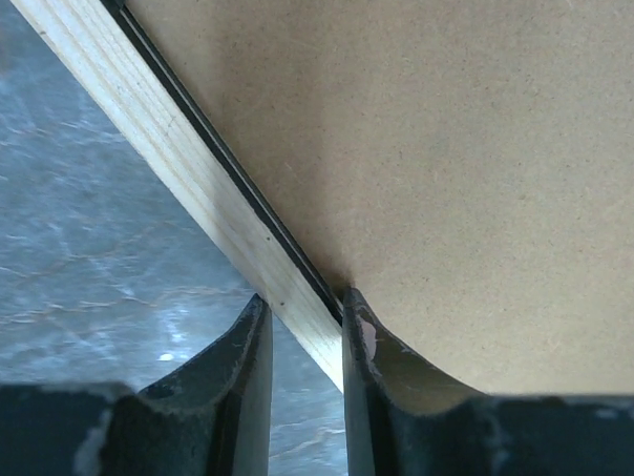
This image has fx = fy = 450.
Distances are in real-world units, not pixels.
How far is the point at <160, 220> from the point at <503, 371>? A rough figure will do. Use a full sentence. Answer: The point at <160, 220> and the point at <503, 371> are 6 inches apart.
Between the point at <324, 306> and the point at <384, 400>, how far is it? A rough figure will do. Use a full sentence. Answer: The distance from the point at <384, 400> to the point at <324, 306> is 4 inches.
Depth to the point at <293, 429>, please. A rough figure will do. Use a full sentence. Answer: From the viewpoint of this photo, the point at <293, 429> is 8 inches away.
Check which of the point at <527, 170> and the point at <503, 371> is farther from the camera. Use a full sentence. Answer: Seen from the camera, of the point at <527, 170> and the point at <503, 371> the further one is the point at <503, 371>.
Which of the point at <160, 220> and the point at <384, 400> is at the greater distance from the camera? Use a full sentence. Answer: Of the point at <160, 220> and the point at <384, 400>, the more remote from the camera is the point at <160, 220>.
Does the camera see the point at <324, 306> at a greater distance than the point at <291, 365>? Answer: no
